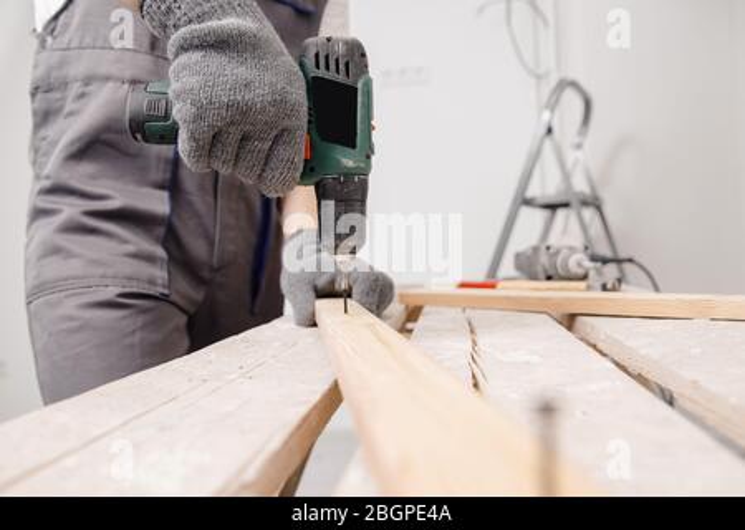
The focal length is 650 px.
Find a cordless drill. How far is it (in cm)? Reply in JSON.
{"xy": [323, 139], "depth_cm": 55.1}
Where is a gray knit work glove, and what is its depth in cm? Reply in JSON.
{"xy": [326, 279], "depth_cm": 61.5}
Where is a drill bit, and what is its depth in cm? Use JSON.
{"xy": [345, 279], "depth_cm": 55.4}
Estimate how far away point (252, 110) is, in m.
0.49
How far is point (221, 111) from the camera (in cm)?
48.7
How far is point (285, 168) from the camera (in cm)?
53.0
